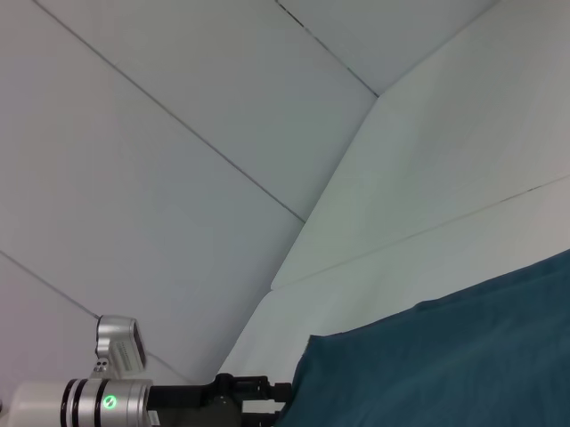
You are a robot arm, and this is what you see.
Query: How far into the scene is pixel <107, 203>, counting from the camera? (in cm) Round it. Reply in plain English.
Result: Approximately 98 cm.
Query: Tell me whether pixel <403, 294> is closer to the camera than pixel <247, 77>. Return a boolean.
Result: true
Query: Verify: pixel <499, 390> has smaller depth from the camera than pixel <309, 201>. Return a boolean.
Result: true
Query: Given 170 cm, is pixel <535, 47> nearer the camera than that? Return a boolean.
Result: true
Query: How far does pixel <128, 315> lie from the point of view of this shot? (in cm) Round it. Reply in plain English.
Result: That's 95 cm.
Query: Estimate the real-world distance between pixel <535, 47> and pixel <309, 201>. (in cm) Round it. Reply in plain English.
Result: About 55 cm, straight-line.
